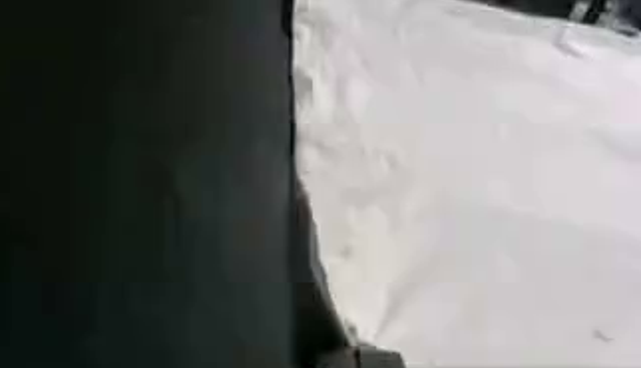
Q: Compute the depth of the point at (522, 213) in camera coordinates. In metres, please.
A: About 0.329 metres
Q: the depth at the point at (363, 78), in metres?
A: About 0.427 metres
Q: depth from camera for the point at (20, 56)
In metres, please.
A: About 0.362 metres
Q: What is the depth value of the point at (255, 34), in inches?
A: About 18.1 inches
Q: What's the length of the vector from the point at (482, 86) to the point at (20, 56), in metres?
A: About 0.292 metres
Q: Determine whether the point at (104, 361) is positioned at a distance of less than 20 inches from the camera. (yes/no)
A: Yes
